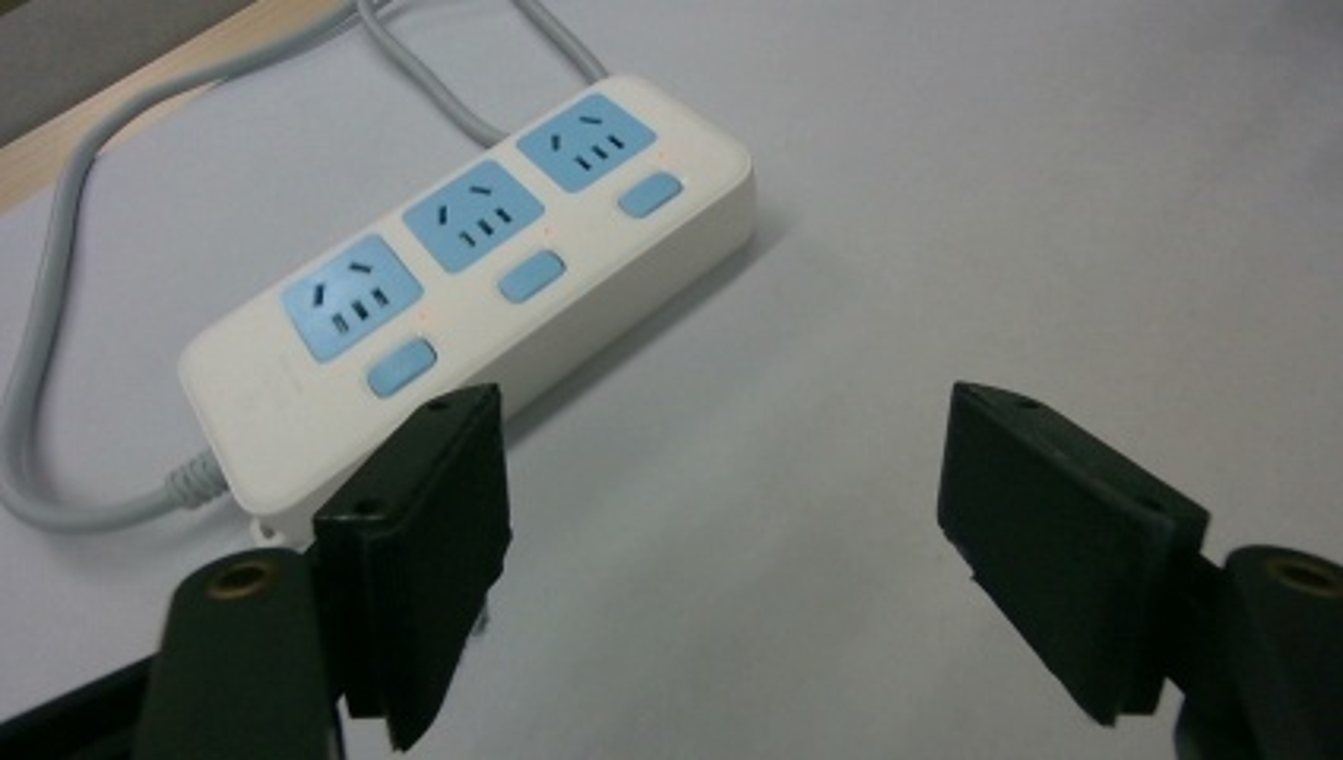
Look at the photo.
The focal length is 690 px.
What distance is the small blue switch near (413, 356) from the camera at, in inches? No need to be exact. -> About 7 in from the camera.
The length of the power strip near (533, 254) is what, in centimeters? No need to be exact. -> I'd say 16 cm.
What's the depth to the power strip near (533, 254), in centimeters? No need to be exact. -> That's 19 cm.
